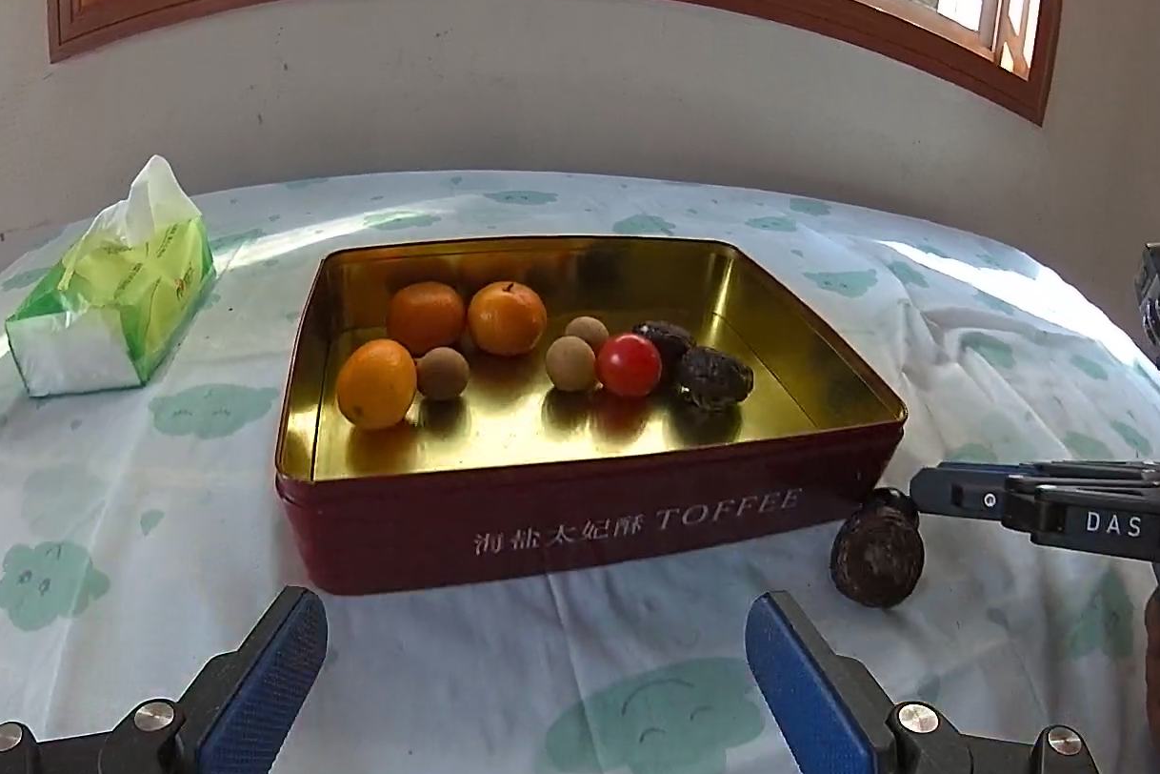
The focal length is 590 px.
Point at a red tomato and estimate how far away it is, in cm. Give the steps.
Position in the image: (630, 364)
Edges: (599, 351), (659, 381)
Size in pixels = √((659 - 599)² + (381 - 351)²) = 67 px
Real size ≈ 3.2 cm
Distance = focal length · real size / size in pixels = 590 · 3.2 / 67 = 28.2 cm
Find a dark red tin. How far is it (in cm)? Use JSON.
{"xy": [590, 521], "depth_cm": 18.5}
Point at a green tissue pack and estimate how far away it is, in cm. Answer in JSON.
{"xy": [113, 312], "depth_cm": 24.2}
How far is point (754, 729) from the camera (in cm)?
15.4
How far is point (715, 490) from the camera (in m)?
0.19
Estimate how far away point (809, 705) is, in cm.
8.0
